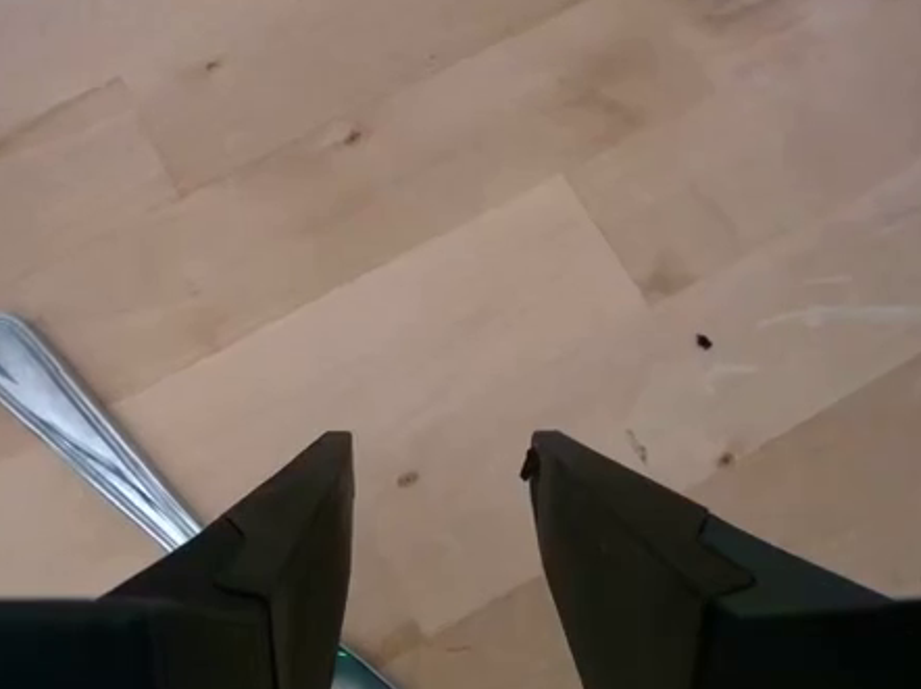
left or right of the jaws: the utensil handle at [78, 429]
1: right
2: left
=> 2
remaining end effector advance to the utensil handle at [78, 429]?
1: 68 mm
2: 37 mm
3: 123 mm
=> 1
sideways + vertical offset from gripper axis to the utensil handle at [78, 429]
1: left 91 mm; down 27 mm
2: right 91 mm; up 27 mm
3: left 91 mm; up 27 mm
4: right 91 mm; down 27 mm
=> 1
